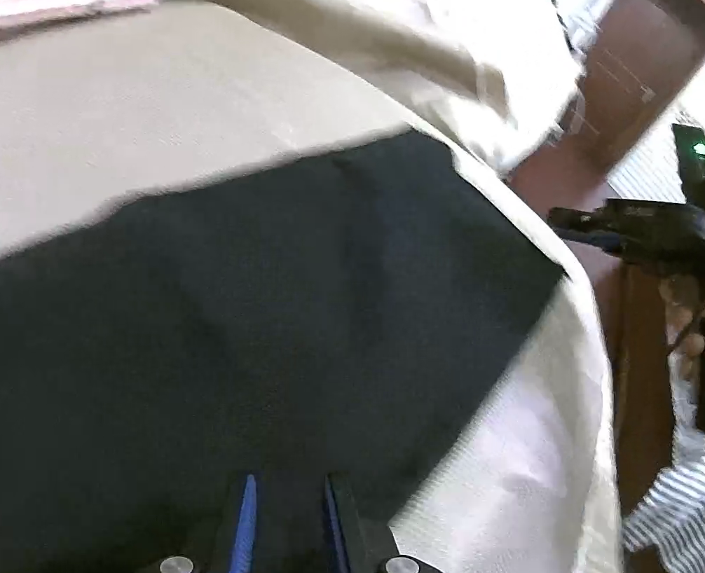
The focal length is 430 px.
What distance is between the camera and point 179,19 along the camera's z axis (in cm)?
40.5

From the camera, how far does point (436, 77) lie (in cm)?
66.7

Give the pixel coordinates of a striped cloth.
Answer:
(701, 528)

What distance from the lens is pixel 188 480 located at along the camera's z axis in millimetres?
138

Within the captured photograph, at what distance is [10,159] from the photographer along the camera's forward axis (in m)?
0.191

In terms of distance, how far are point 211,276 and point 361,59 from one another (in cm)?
57.3

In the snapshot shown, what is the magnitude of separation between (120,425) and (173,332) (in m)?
0.048

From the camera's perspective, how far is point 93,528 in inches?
4.35

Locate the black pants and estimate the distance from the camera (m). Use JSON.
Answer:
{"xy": [142, 347], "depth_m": 0.162}

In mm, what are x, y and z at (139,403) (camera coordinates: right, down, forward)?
(-82, 43, 147)

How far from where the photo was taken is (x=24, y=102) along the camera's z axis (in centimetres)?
22.5

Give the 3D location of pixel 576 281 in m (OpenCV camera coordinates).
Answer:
(0.211, -0.014, 0.368)

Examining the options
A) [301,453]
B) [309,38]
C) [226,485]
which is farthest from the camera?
[309,38]

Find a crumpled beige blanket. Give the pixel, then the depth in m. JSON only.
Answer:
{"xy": [387, 26], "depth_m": 0.588}

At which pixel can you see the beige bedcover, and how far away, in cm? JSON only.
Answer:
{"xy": [3, 130], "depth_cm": 20.2}

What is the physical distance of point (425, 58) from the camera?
2.087ft

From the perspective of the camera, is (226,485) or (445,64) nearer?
(226,485)

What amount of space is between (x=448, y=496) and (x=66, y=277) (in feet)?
0.666

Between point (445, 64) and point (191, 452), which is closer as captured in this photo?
point (191, 452)

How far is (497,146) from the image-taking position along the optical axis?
0.746m

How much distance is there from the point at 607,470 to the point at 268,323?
26.3 centimetres
